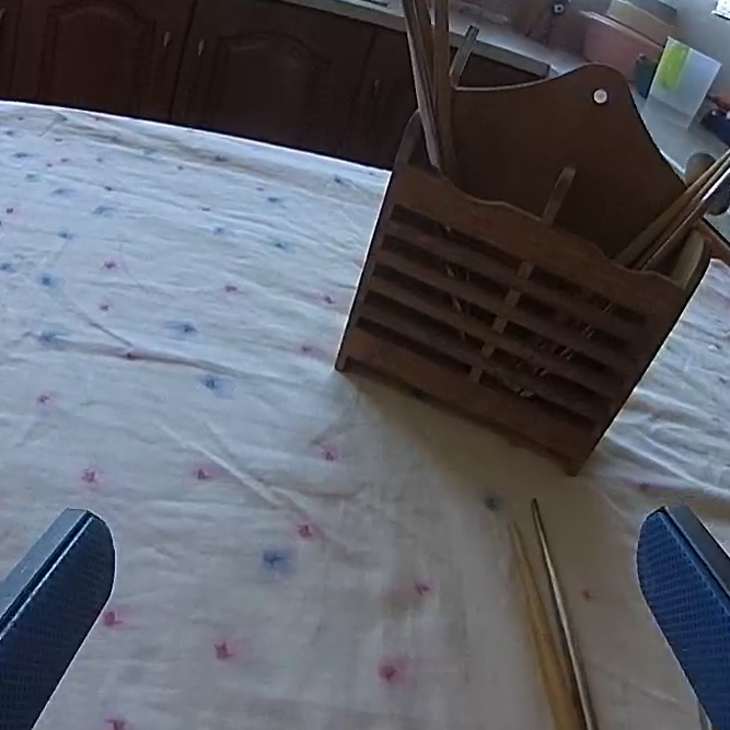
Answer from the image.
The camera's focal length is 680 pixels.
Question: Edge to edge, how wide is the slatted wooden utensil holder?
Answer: approximately 145 millimetres

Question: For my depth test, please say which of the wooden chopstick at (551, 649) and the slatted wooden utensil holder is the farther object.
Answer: the slatted wooden utensil holder

